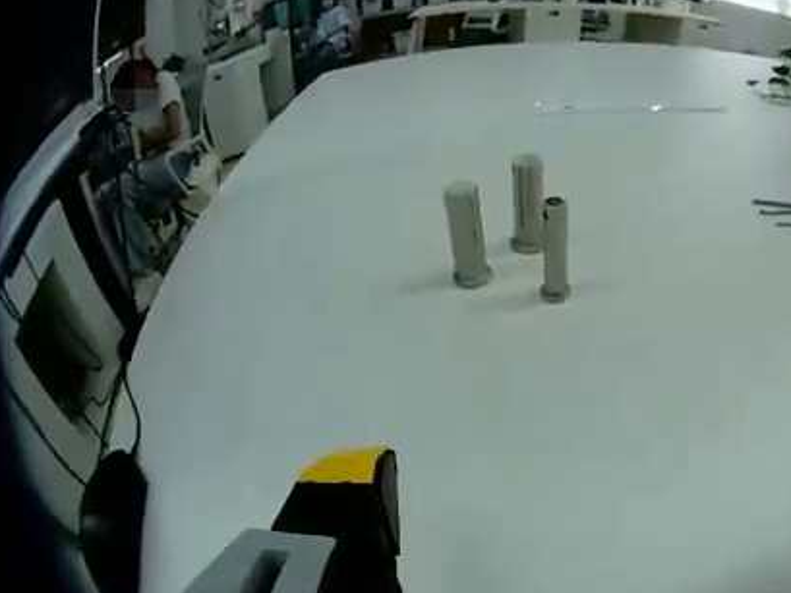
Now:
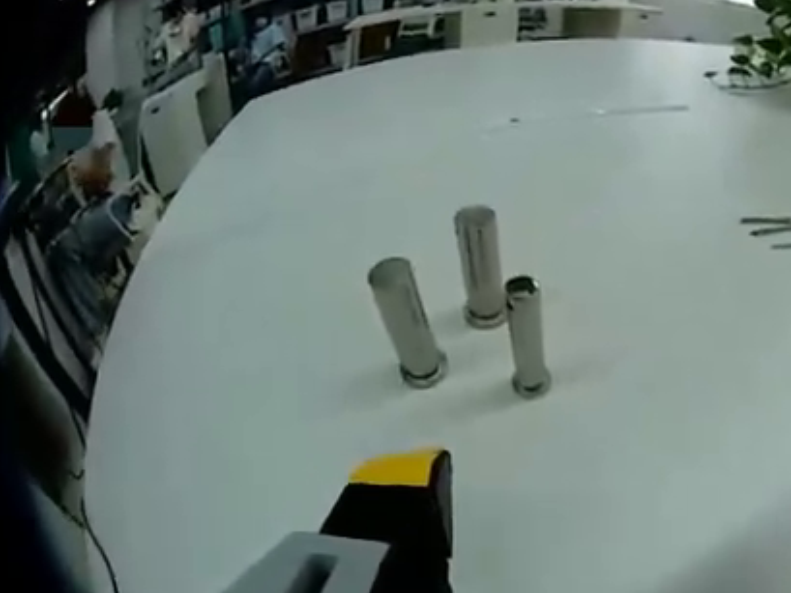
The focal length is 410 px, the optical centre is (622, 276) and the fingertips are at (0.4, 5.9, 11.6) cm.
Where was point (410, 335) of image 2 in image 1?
[467, 248]
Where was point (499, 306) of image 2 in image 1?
[539, 238]
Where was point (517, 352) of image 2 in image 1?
[546, 263]
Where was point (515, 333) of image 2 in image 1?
[547, 248]
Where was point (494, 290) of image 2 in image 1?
[536, 225]
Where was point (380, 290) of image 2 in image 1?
[451, 203]
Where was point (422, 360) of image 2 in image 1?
[472, 269]
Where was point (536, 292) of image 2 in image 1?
[567, 209]
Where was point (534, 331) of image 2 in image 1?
[562, 242]
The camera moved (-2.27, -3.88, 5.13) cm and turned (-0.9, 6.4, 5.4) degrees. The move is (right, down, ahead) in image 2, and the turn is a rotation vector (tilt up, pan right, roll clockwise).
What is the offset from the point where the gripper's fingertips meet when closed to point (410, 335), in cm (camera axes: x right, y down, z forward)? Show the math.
Same point in image 1: (467, 248)
Lens distortion: too large to triangulate
Depth by eye ≈ 15.8 cm
Right of the camera ≈ -9.1 cm
Down from the camera ≈ 2.5 cm
From the fingertips = (right, down, depth) - fingertips = (-9.1, 2.5, 15.8) - (0.4, 5.9, 11.6) = (-9.5, -3.4, 4.2) cm
Between the fingers? no
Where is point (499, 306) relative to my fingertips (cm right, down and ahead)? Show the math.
Same point in image 1: (539, 238)
Lens distortion: small
With the camera's turn undone = (539, 238) rotated by (0.9, -6.4, -5.4) degrees = (486, 241)
Parallax in y = 241 - 306 = -65 px
Pixels from centre = 241 - 276 = -35 px
Depth = (focal length · move down - pixels from centre · move ahead) / parallax = (410 · (-3.88) - (-35) · 5.13) / (-65) = (-1590.8 - (-179.55)) / (-65) = -1411.25 / (-65) = 21.7 cm
Right of the camera ≈ -6.7 cm
Down from the camera ≈ 1.7 cm
From the fingertips = (right, down, depth) - fingertips = (-6.7, 1.7, 21.7) - (0.4, 5.9, 11.6) = (-7.1, -4.2, 10.1) cm
Between the fingers? no
